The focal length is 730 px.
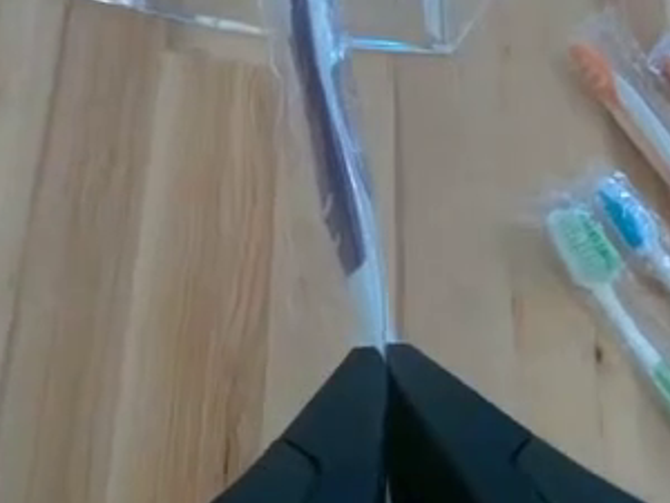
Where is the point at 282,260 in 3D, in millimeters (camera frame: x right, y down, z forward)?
(-18, 3, 241)

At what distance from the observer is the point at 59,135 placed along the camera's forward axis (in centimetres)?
23.5

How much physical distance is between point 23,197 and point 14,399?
6.3 centimetres

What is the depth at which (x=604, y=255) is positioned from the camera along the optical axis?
0.273 metres

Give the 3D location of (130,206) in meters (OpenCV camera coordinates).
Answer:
(-0.067, -0.015, 0.234)

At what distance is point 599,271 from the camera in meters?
0.272

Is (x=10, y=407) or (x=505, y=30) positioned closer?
(x=10, y=407)

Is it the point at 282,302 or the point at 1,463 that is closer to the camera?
the point at 1,463

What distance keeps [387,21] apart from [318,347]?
13.5cm

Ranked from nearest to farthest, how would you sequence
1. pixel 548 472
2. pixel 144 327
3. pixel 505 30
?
pixel 548 472
pixel 144 327
pixel 505 30

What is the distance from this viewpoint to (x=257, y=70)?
0.263 m

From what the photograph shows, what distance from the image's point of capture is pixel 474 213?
267mm

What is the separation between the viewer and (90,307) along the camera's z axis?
0.722 ft

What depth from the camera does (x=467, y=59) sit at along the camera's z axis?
29.1 cm

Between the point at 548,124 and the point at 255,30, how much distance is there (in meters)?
0.121

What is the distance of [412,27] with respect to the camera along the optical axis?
11.33 inches

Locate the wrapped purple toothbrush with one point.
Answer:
(322, 110)
